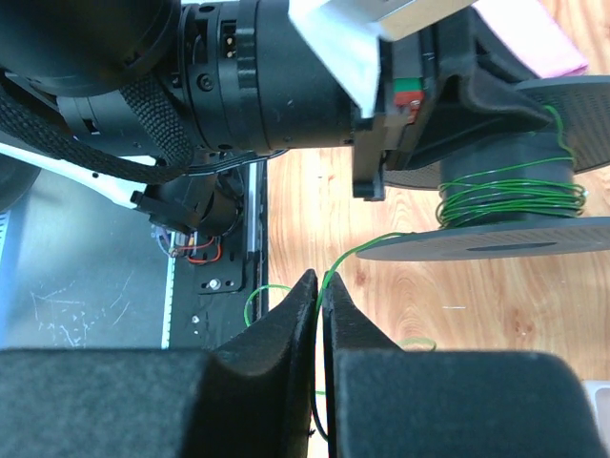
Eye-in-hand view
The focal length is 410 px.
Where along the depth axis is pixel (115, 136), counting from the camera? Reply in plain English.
Estimated at 0.156 meters.
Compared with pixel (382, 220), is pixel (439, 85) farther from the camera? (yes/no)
no
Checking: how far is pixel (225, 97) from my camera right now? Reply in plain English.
It's about 0.142 meters away.
